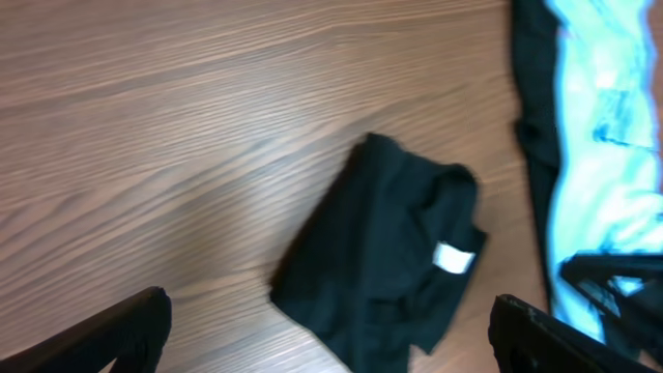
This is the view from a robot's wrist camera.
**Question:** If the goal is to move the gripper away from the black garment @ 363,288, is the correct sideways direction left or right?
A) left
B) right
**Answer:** A) left

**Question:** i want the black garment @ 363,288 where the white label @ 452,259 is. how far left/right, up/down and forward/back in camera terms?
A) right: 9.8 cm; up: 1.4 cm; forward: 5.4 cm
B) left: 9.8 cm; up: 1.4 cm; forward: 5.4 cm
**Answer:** A) right: 9.8 cm; up: 1.4 cm; forward: 5.4 cm

